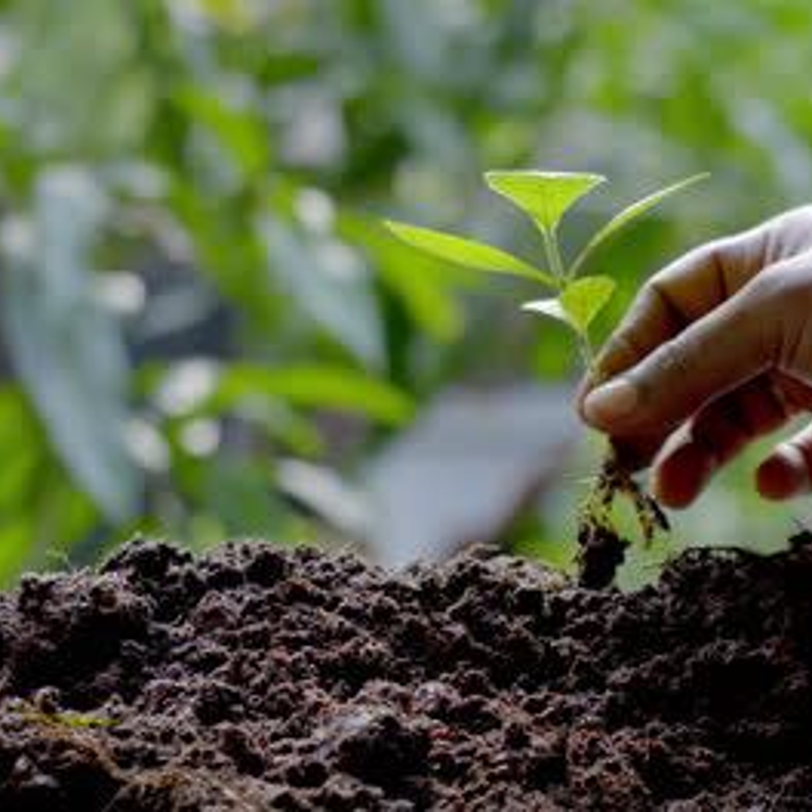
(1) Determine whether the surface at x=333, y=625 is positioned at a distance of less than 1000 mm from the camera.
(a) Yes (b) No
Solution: a
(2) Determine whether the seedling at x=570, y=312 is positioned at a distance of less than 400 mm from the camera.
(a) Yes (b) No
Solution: b
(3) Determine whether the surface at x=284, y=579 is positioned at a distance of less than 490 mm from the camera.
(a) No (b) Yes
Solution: a
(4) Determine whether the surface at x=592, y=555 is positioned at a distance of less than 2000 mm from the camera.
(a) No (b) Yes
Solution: b
